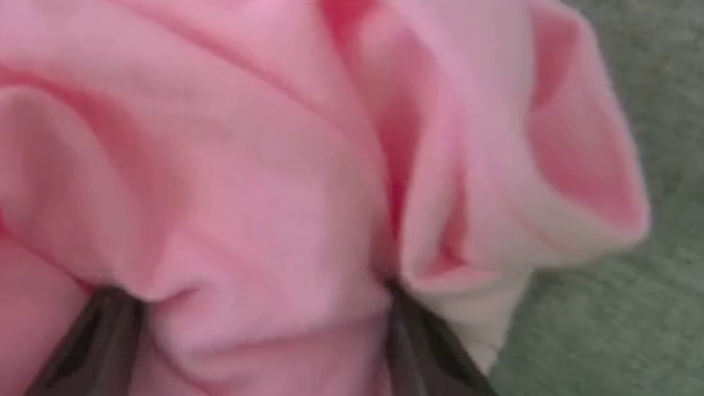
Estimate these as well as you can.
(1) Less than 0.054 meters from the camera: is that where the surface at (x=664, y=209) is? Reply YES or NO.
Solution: NO.
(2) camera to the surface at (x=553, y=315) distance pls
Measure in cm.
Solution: 9.5 centimeters.
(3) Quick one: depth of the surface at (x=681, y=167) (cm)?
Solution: 9.0 centimeters.
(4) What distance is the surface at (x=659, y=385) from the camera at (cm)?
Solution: 9.2 centimeters.
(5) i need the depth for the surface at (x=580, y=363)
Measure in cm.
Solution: 9.5 centimeters.
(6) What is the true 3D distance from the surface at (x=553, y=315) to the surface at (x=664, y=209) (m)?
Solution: 0.020 meters.
